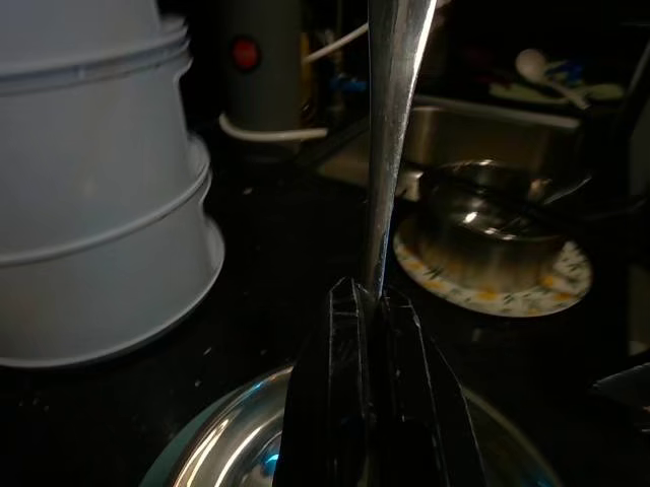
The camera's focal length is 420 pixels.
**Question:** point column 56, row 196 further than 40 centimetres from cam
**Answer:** No.

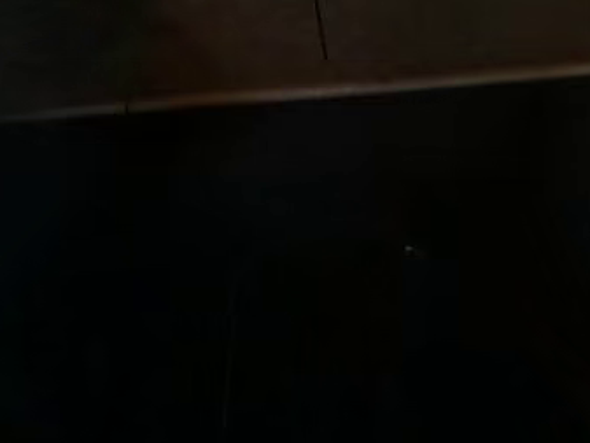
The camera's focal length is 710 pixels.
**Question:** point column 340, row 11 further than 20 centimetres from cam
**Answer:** Yes.

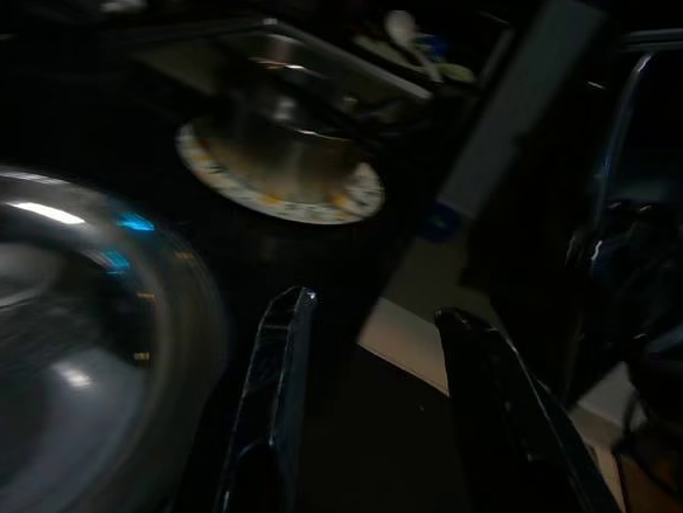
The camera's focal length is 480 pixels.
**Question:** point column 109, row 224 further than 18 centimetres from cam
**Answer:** Yes.

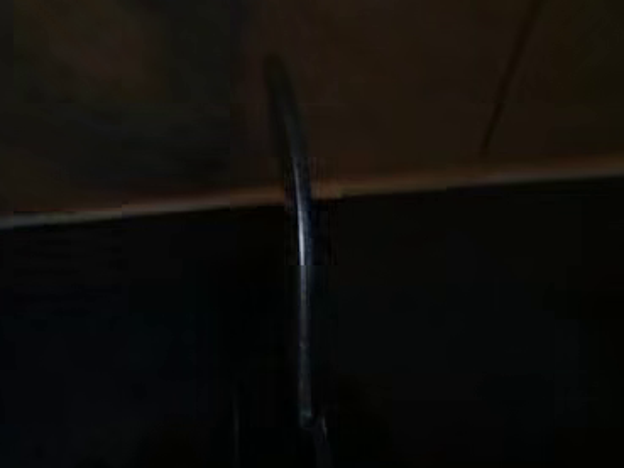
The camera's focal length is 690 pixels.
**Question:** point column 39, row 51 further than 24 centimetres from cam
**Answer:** Yes.

